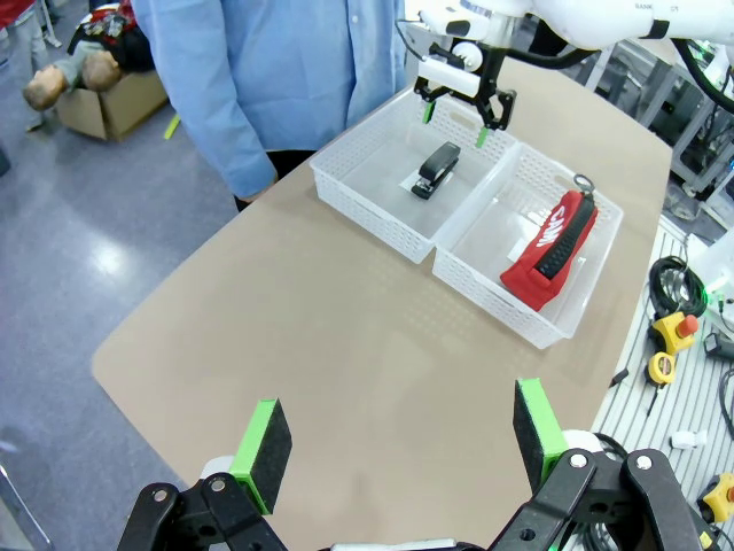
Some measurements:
Query: How far does the point at (278, 350) lie from the point of view of this shot? In cm, please. Leave out the unit.
Result: 51.4
Query: If I'm looking through this camera, how far away is the point at (340, 402)? In cm, please. Leave out the unit.
Result: 49.1
Query: Say the depth of the point at (563, 468). In cm, please. Leave out the unit.
Result: 9.2
Query: Taking the point at (611, 515) as the reference, how far behind it is the point at (120, 80) in depth? In cm, please. Leave out the unit.
Result: 155.7
Query: How much deeper does the point at (37, 344) sit in the image than the point at (314, 241)? In cm, please. Leave out the unit.
Result: 72.8
Query: Find the distance between the point at (611, 515) and the point at (314, 241). In cm, please. Leave out the unit.
Result: 54.7
